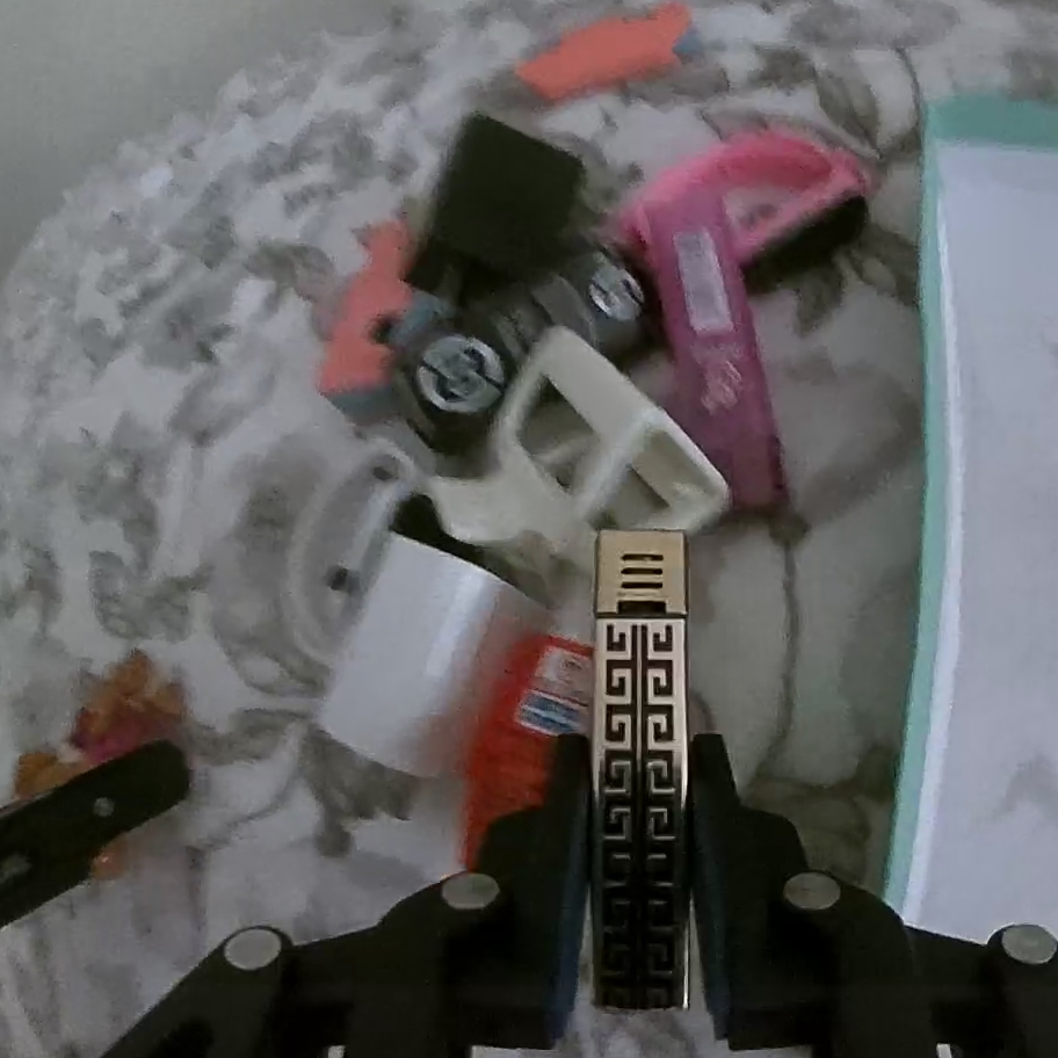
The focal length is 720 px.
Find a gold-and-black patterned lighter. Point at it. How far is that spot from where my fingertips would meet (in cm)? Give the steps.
Where the fingertips would meet: at (634, 765), depth ≈ 12.9 cm
Gold-and-black patterned lighter: at (640, 725), depth ≈ 10.9 cm
Forward = object depth - fingertip depth = 10.9 - 12.9 = -2.0 cm
Right of the fingertips ≈ 0.1 cm
Down from the fingertips ≈ -1.2 cm
Distance = sqrt(forward^2 + right^2 + down^2) = sqrt((-2.0)^2 + 0.1^2 + (-1.2)^2) = 2.3 cm
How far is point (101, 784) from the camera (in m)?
0.134
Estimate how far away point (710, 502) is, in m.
0.145
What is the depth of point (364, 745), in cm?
12.5
